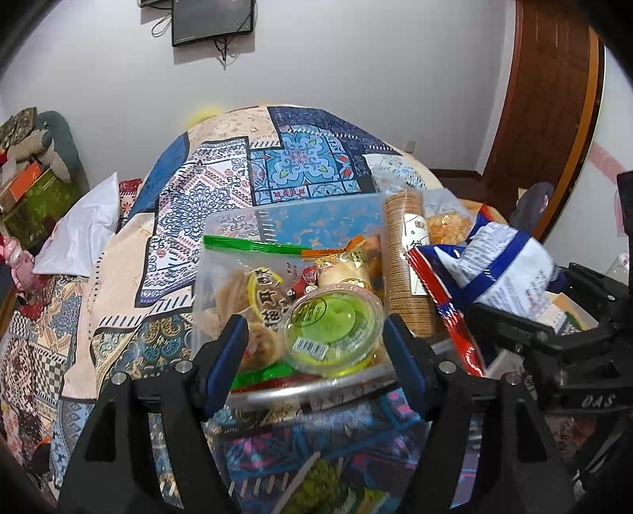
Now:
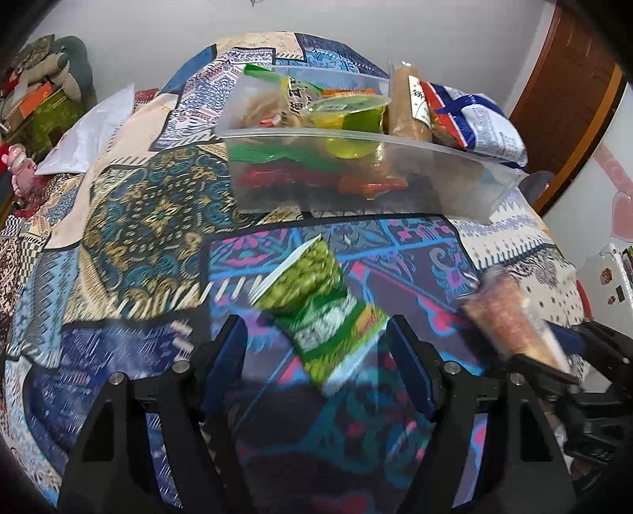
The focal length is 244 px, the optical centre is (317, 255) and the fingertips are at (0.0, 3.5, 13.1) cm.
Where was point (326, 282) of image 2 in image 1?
[328, 500]
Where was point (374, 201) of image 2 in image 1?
[373, 383]
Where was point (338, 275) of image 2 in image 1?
[338, 489]
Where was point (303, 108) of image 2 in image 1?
[280, 322]
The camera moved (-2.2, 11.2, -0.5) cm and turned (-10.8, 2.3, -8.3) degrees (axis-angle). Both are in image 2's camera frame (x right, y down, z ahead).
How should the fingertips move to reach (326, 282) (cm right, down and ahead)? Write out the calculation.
In image 1: (328, 500)
Lens distortion: too large to triangulate
Estimated depth ≈ 11.8 cm
Right of the camera = (x - centre x) · depth / focal length = (326 - 317) · 11.8 / 244 = 0.4 cm
Down from the camera = (y - centre y) · depth / focal length = (282 - 255) · 11.8 / 244 = 1.3 cm
Offset = (right, down, depth) - fingertips = (0.4, 1.3, 11.8) - (0.0, 3.5, 13.1) = (0.4, -2.2, -1.3) cm
Between the fingers? no
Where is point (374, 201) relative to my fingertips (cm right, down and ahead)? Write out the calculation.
In image 1: (373, 383)
Lens distortion: too large to triangulate
Estimated depth ≈ 18.4 cm
Right of the camera ≈ 4.5 cm
Down from the camera ≈ -4.2 cm
Offset = (right, down, depth) - fingertips = (4.5, -4.2, 18.4) - (0.0, 3.5, 13.1) = (4.5, -7.7, 5.3) cm
Between the fingers? no
